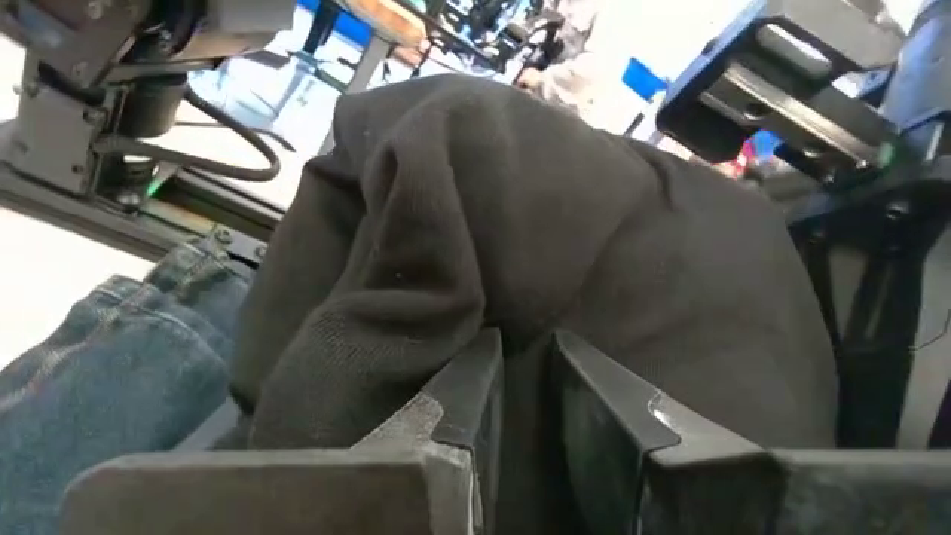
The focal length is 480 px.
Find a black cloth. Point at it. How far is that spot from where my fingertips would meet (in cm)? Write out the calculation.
Where the fingertips would meet: at (524, 356), depth ≈ 11.0 cm
Black cloth: at (483, 214), depth ≈ 10.4 cm
Forward = object depth - fingertip depth = 10.4 - 11.0 = -0.6 cm
Right of the fingertips ≈ -0.9 cm
Down from the fingertips ≈ -3.1 cm
Straight-line distance = √(forward² + right² + down²) = √((-0.6)² + (-0.9)² + (-3.1)²) = 3.3 cm
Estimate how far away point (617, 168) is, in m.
0.117
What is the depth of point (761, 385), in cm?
11.4
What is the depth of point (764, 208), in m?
0.133
